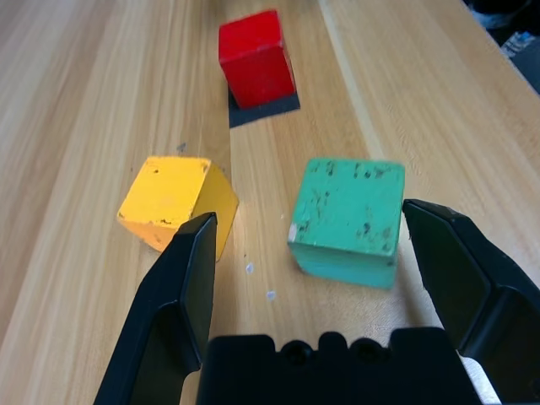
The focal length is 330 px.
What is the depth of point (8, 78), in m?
0.35
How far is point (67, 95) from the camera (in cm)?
30.6
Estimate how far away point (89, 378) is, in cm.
15.7
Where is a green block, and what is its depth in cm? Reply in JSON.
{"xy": [348, 220], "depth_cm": 12.3}
